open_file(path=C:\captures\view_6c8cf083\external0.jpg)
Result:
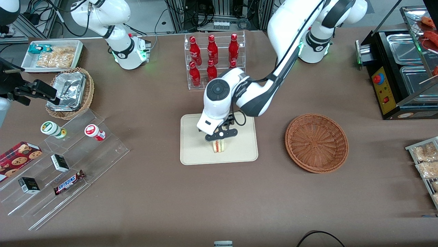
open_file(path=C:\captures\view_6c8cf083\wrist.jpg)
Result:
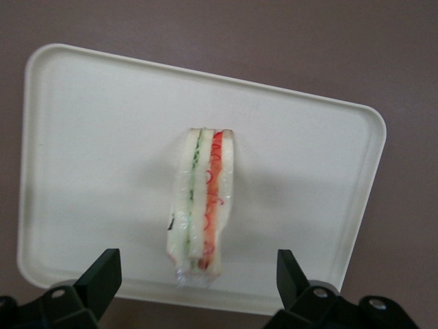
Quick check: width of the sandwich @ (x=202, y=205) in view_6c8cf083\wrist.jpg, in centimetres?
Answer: 5.3 centimetres.
